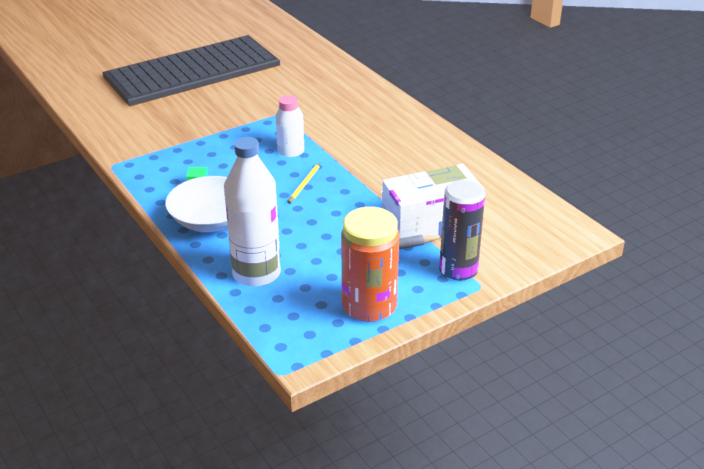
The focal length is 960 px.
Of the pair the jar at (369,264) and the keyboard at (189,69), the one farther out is the keyboard.
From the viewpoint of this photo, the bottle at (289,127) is 1.5 m away.
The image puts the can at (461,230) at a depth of 1.2 m.
